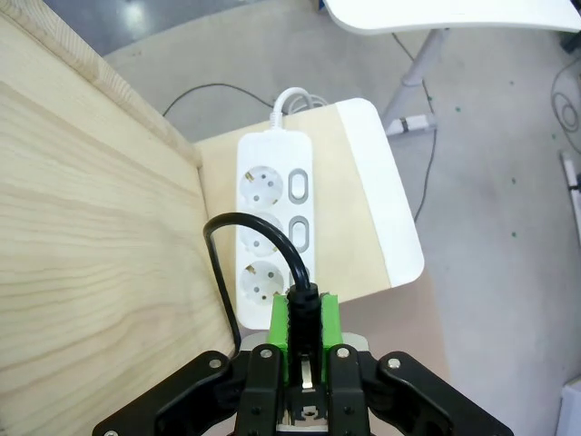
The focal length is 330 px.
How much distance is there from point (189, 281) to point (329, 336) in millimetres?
146

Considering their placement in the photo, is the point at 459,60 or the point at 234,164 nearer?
the point at 234,164

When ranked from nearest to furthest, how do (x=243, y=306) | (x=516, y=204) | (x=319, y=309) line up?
(x=319, y=309) → (x=243, y=306) → (x=516, y=204)

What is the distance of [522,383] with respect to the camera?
3.909ft

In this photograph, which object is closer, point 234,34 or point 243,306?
point 243,306

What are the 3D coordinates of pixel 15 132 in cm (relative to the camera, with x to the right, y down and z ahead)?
(-9.6, -3.2, 8.2)

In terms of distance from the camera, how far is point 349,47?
1374 mm

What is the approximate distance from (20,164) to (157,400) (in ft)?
0.293

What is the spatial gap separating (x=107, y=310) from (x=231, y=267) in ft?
0.659

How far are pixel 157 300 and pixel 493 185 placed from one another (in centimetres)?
150.9

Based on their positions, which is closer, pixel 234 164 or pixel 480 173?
pixel 234 164

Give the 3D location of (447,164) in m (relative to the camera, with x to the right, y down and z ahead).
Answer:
(0.680, -0.263, 1.310)

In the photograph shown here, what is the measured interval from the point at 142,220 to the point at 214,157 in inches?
6.78

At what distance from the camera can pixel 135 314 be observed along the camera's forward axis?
143 millimetres

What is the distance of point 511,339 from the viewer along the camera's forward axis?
1.219 metres

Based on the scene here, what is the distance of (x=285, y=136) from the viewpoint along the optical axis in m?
0.292

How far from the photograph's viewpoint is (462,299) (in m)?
1.254

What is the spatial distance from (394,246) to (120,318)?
259 mm

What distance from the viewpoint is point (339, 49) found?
1.374m

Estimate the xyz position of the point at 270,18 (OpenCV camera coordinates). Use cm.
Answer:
(-10.4, -102.3, 140.8)

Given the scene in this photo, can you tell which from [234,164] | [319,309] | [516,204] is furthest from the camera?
[516,204]

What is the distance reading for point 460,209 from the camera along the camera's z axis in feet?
4.227

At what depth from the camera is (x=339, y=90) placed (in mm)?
1356
